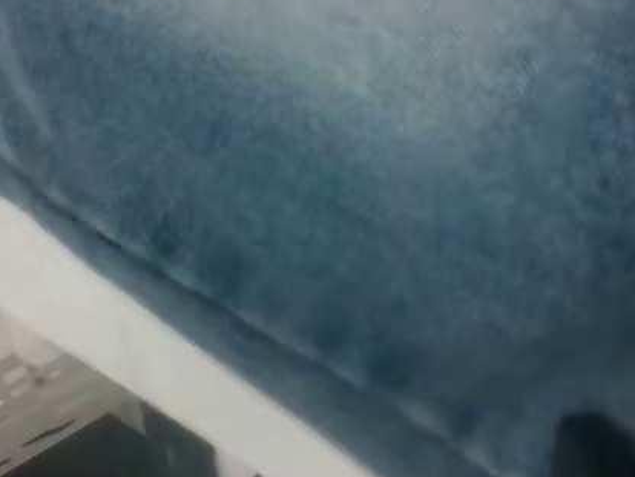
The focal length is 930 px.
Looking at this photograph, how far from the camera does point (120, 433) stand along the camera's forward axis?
125.7 cm

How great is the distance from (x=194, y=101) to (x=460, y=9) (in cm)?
7.5

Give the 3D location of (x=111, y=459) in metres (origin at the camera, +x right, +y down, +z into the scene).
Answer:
(-0.272, 0.292, 1.229)

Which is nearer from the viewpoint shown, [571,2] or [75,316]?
[571,2]

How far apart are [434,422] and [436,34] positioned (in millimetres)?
73

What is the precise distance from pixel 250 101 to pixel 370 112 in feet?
0.10

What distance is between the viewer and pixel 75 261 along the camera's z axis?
0.28 m

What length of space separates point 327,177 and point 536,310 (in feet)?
0.15

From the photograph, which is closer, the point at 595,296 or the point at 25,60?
the point at 595,296

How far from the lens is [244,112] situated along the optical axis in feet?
0.60

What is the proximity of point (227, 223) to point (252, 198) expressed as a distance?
12mm

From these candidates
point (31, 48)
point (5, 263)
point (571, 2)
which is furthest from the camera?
point (5, 263)

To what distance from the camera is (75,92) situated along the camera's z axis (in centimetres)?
23.0

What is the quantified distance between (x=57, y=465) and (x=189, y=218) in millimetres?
1097

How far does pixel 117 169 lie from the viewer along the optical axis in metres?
0.23

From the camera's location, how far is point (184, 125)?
0.20 m

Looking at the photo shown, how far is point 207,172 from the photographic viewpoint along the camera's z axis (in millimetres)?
200

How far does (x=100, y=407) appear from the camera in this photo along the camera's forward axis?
129.4 centimetres

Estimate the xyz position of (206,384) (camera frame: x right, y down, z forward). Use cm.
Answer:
(-3.0, 3.9, 24.9)

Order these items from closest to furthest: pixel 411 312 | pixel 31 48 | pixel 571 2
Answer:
pixel 571 2 < pixel 411 312 < pixel 31 48

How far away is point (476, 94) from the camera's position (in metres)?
0.14

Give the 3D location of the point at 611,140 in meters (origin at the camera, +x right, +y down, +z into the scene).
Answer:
(0.039, -0.013, 0.126)

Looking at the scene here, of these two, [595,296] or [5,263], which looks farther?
[5,263]
